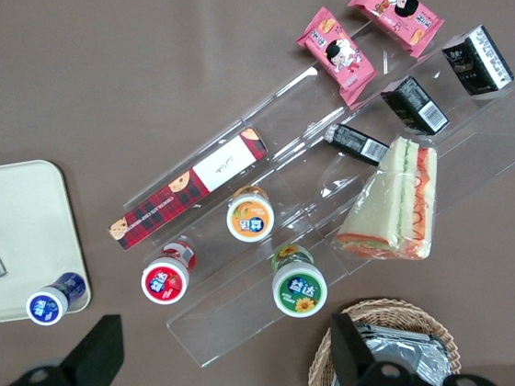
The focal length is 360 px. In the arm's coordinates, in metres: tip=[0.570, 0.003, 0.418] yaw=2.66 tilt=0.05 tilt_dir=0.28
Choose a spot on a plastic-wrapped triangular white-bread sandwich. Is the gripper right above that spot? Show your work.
Plastic-wrapped triangular white-bread sandwich: pixel (394, 204)
Spot straight below the gripper: (253, 205)
Gap right in the image ≈ 0.138 m
Gap up in the image ≈ 0.009 m
Image right, in the arm's axes = (cos(yaw), sin(yaw)) = (cos(2.66), sin(2.66)) = (-0.886, 0.463)
Image up, in the arm's axes = (-sin(yaw), cos(yaw)) = (-0.463, -0.886)
Move = gap right · image right + gap up · image up = 0.138 · (-0.886, 0.463) + 0.009 · (-0.463, -0.886) = (-0.126, 0.056) m
New position = tip + move = (0.570, 0.003) + (-0.126, 0.056) = (0.444, 0.059) m
Length of the move = √((-0.126)² + 0.056²) = 0.138 m
Lined up (within 0.02 m)? 0.138 ≥ 0.02, so no
